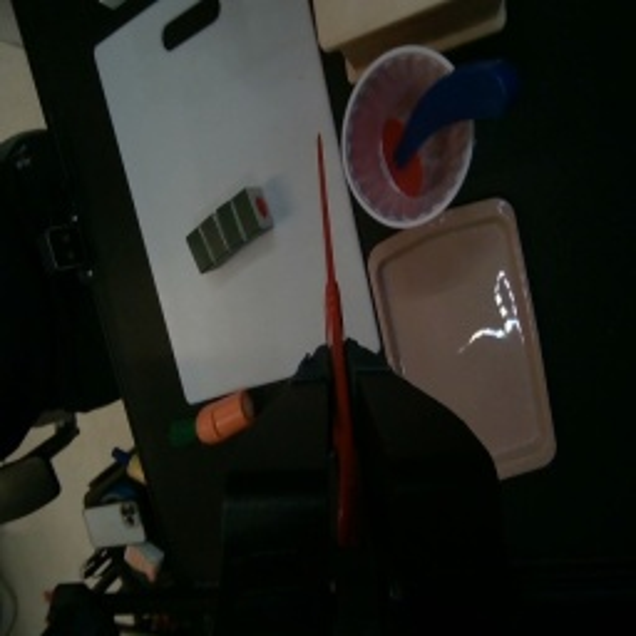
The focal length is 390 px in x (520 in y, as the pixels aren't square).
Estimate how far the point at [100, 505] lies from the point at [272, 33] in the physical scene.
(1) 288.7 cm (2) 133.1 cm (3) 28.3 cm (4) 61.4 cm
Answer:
(4)
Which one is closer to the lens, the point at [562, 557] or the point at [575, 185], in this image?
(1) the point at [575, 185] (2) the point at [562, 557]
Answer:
(1)
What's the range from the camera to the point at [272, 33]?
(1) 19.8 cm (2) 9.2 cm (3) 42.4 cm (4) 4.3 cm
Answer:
(3)
